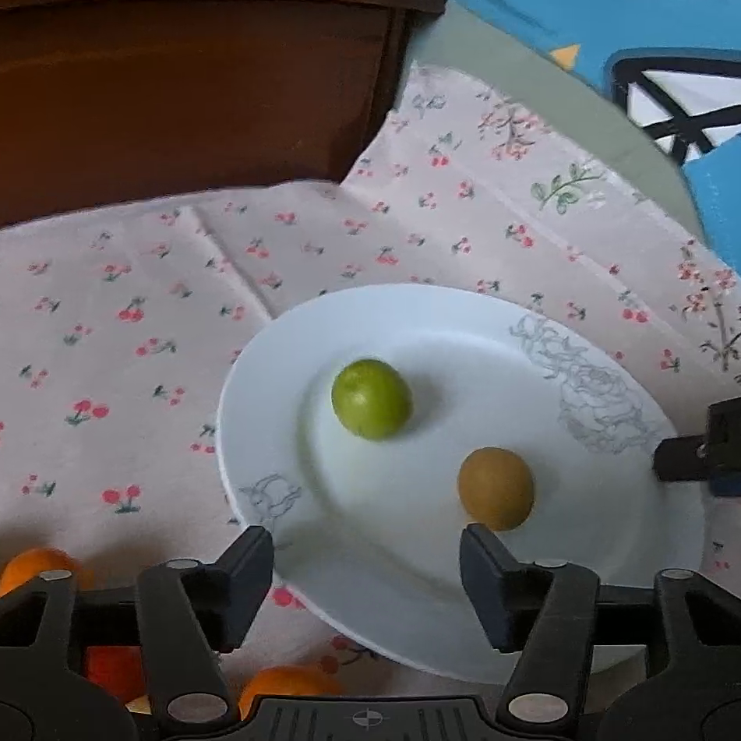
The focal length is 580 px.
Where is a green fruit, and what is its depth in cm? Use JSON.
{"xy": [372, 398], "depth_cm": 21.5}
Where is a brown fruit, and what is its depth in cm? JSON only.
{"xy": [495, 487], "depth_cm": 19.8}
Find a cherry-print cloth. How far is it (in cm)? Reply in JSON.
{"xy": [56, 326], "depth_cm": 24.1}
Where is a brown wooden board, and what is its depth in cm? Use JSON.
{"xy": [56, 93], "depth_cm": 24.8}
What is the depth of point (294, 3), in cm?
28.5
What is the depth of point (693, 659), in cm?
6.4
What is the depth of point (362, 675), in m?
0.160
